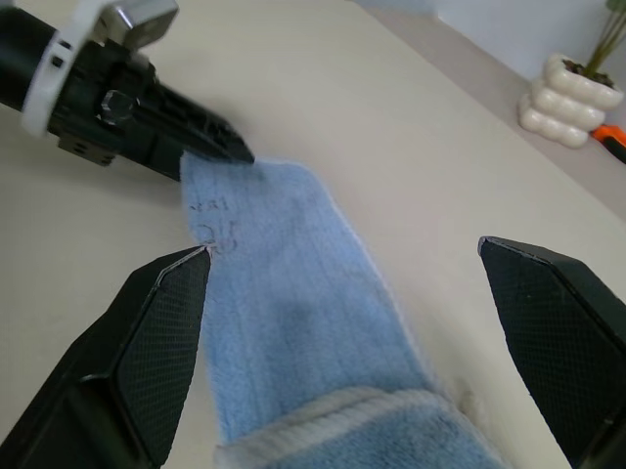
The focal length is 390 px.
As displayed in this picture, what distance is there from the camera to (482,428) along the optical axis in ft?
0.576

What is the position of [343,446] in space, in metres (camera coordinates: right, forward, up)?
(0.015, 0.158, -0.088)

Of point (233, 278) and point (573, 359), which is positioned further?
point (233, 278)

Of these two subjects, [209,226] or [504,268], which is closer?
[504,268]

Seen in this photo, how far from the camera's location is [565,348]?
0.069m

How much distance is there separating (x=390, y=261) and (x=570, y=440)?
0.185m

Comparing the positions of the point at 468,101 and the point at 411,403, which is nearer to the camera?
the point at 411,403

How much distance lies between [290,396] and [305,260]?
0.083m

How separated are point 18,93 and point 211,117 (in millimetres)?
92

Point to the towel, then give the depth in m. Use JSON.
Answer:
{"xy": [294, 322], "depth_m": 0.202}

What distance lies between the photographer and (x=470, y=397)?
0.620ft

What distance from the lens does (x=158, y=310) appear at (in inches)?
2.75

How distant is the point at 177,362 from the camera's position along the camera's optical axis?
7.7 cm

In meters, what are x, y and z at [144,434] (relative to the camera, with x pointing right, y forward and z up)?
(-0.027, 0.063, -0.033)

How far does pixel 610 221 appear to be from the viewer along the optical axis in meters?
0.378

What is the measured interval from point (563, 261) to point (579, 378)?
0.022 meters

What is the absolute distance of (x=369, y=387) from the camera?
18.3 cm

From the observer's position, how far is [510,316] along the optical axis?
88mm
